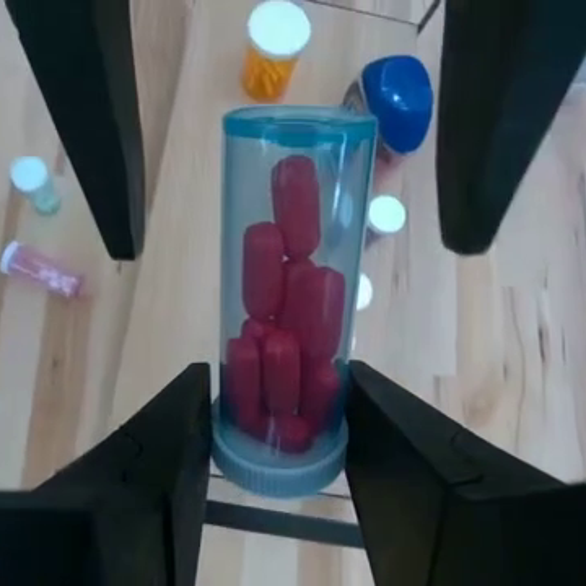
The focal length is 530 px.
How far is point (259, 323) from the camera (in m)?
0.089
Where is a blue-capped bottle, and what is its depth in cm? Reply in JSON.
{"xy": [396, 98], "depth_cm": 35.1}
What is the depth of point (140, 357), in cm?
39.1
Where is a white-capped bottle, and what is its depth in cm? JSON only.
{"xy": [30, 176], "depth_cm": 39.1}
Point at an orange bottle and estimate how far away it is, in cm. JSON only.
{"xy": [271, 51], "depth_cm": 37.2}
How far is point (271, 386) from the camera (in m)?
0.090
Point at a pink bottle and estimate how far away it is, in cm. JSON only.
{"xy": [43, 269], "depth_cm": 43.4}
